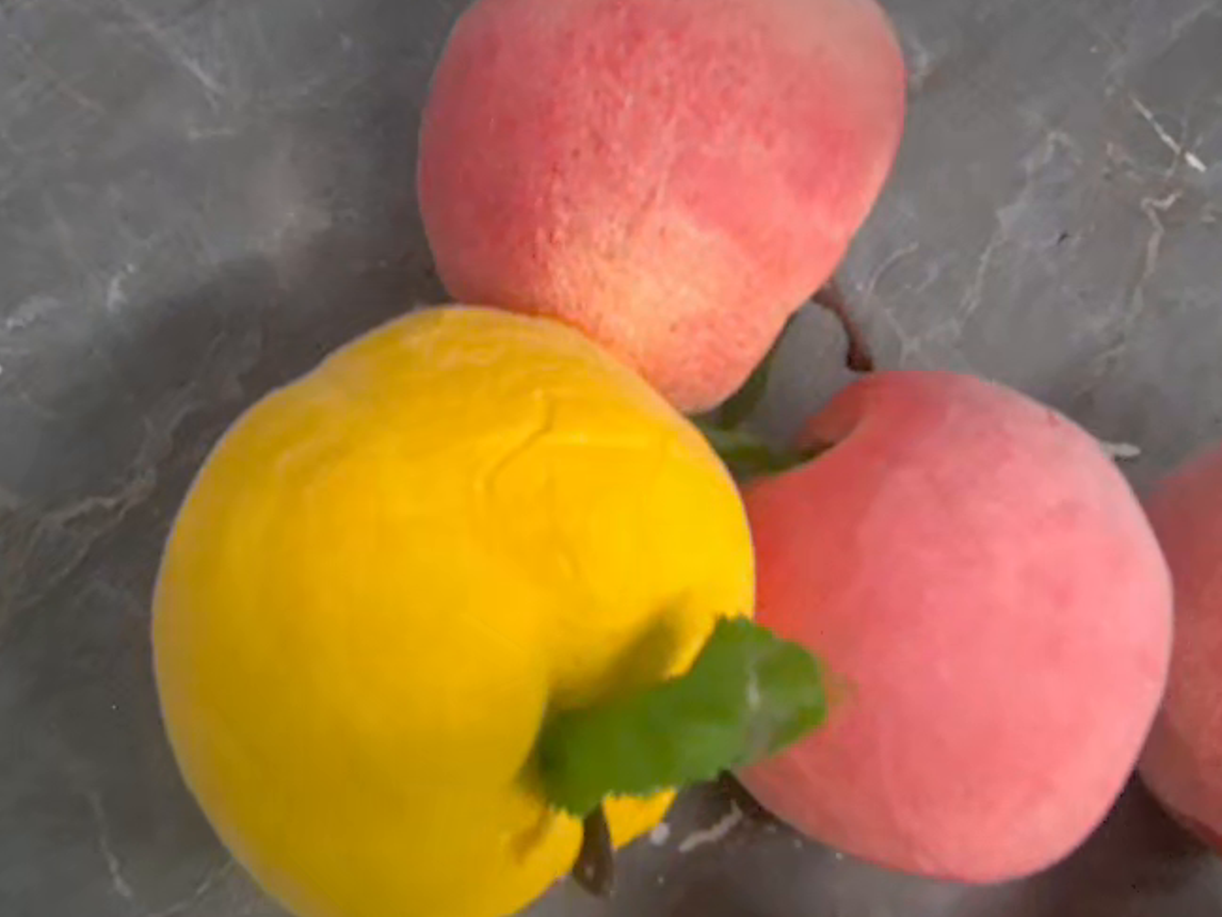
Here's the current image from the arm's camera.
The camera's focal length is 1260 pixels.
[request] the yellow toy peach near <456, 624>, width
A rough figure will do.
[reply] 7 cm
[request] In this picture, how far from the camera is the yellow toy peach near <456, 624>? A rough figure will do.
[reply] 14 cm
